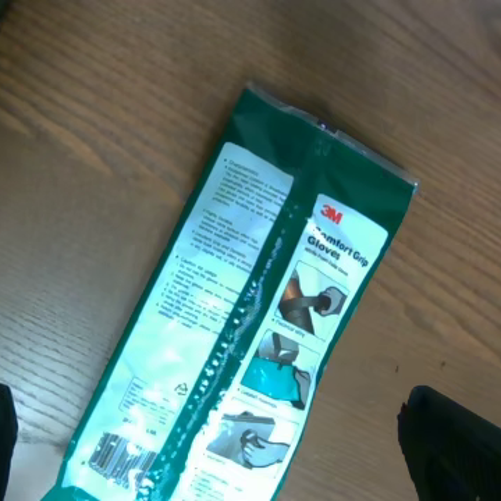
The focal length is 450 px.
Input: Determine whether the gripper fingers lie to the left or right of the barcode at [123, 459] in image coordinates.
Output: right
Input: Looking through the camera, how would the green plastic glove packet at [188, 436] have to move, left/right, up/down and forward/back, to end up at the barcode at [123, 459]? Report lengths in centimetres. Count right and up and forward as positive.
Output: [-4.1, -1.5, 0.0]
